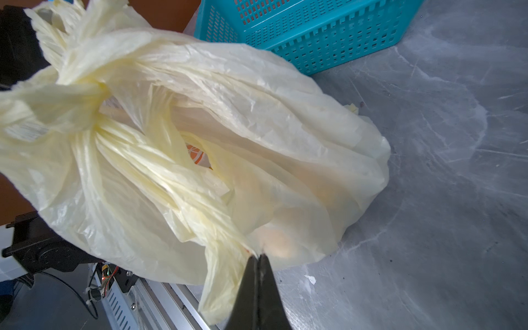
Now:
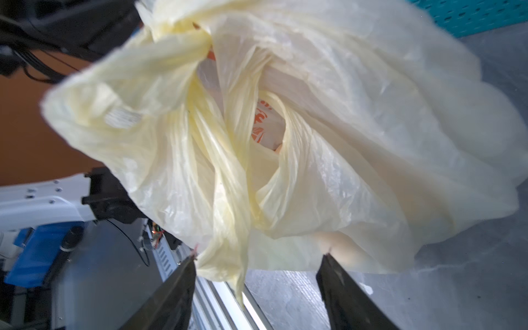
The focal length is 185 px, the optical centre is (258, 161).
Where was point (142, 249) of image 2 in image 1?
[89, 302]
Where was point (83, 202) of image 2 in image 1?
[5, 254]
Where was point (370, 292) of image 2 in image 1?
[314, 281]
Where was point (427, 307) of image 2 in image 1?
[357, 281]
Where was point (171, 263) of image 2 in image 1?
[124, 309]
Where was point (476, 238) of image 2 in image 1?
[382, 212]
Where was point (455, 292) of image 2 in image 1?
[375, 261]
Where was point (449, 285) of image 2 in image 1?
[370, 257]
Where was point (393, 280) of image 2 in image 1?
[330, 264]
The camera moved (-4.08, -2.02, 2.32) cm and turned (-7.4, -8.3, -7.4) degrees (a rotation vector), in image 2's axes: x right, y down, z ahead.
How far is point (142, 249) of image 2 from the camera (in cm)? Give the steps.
Same point in image 1: (89, 302)
Lens distortion: small, but non-square pixels can throw off triangulation
Depth: about 43.6 cm
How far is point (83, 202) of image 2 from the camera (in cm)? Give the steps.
Same point in image 1: (5, 254)
Lens distortion: small, but non-square pixels can throw off triangulation
Depth: about 29.7 cm
